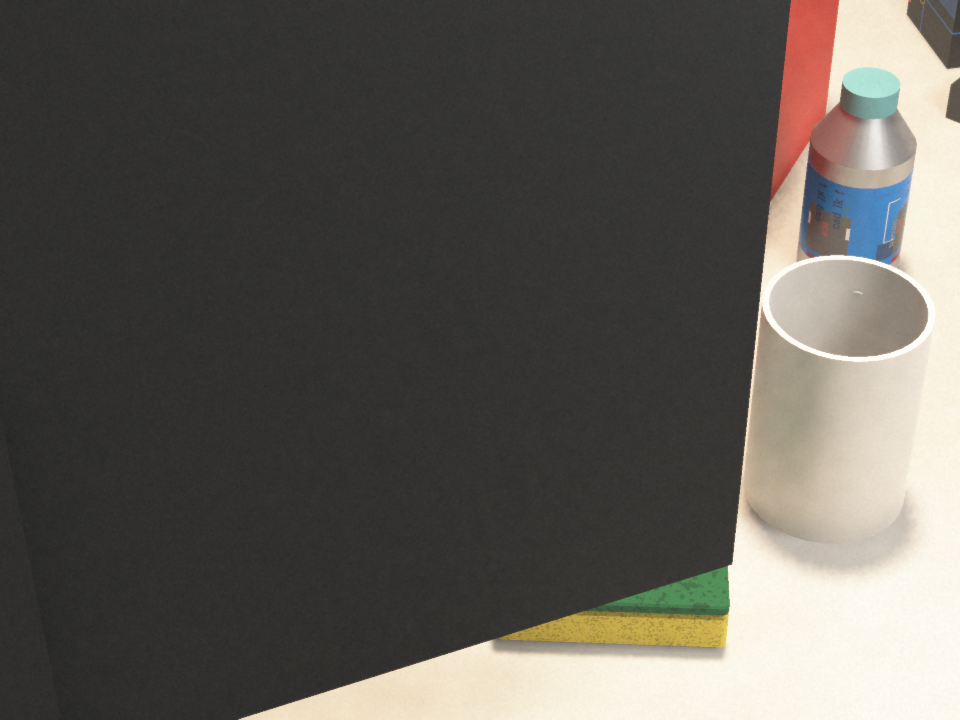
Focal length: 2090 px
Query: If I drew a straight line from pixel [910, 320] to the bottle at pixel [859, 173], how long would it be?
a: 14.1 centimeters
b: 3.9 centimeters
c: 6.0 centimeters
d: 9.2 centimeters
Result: a
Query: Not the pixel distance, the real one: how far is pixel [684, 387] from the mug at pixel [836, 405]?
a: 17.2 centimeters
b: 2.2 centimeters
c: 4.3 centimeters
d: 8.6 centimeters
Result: a
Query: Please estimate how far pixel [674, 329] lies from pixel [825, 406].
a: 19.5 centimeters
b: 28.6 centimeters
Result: a
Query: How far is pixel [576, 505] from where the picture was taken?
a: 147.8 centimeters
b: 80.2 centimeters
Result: b
